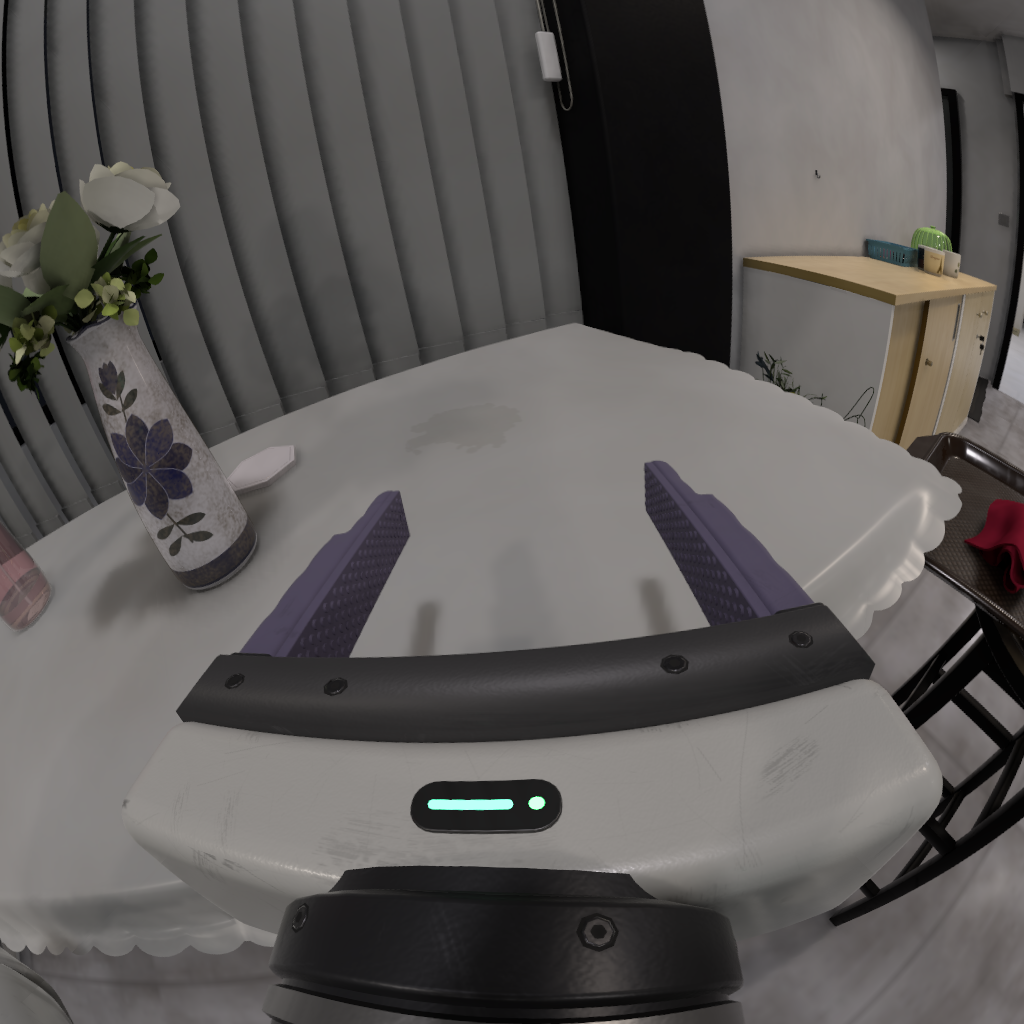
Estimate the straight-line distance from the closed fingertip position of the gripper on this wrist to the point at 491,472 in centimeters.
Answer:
16.5

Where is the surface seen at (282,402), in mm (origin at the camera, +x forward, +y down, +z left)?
(654, -175, 367)

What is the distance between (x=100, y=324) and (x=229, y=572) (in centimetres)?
20.6

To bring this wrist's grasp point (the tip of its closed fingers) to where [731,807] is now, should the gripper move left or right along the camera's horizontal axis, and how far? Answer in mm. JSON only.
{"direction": "right", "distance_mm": 21}

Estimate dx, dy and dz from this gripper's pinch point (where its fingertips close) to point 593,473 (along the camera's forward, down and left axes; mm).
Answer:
(138, -24, -57)

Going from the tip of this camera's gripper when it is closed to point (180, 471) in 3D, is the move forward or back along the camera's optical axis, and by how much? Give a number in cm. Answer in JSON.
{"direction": "forward", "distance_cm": 5.0}

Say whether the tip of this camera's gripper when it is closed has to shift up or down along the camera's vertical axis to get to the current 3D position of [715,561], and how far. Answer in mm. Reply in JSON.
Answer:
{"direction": "down", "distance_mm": 19}

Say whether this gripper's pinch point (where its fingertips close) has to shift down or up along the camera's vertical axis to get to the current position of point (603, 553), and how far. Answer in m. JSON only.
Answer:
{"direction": "down", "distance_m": 0.031}

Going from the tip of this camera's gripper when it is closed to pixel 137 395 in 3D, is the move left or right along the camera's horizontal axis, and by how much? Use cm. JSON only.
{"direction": "left", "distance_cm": 25.2}

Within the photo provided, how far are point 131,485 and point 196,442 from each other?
0.059 metres

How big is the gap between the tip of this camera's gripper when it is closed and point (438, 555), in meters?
0.110

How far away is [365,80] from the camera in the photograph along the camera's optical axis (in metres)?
0.435

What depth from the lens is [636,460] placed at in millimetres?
352

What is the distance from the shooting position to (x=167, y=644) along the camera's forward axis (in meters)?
0.258

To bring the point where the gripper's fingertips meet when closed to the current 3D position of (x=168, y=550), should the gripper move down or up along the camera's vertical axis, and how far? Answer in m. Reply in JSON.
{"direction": "down", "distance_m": 0.034}

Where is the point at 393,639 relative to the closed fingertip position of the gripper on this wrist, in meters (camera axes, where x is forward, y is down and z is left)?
(0.037, 0.077, 0.072)

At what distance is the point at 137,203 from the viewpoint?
0.164 m

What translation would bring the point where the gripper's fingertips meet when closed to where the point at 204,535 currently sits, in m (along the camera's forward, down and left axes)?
(0.073, 0.023, 0.229)

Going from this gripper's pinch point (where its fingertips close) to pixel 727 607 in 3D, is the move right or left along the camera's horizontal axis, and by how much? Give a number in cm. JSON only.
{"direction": "right", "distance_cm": 5.1}
